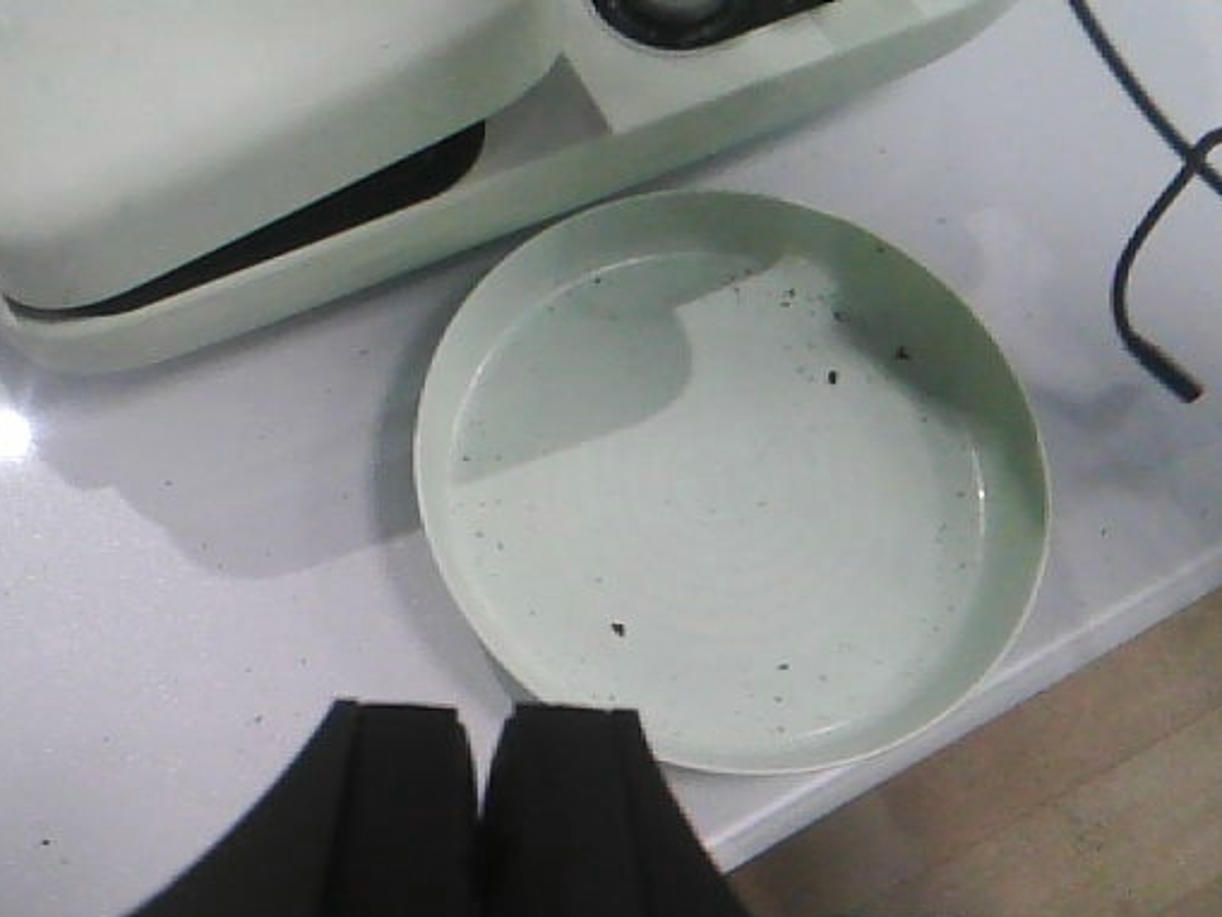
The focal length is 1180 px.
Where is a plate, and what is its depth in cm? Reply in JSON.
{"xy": [733, 490], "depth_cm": 36.6}
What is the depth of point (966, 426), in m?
0.375
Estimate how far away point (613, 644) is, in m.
0.346
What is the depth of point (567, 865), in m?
0.087
